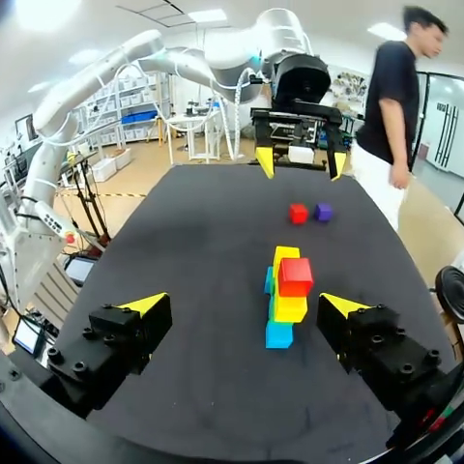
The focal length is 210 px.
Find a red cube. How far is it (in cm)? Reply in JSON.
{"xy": [296, 282], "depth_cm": 18.6}
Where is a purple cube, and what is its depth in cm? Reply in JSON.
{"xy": [324, 213], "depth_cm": 45.4}
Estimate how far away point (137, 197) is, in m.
1.97
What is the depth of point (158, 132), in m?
3.78
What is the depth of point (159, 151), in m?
3.25
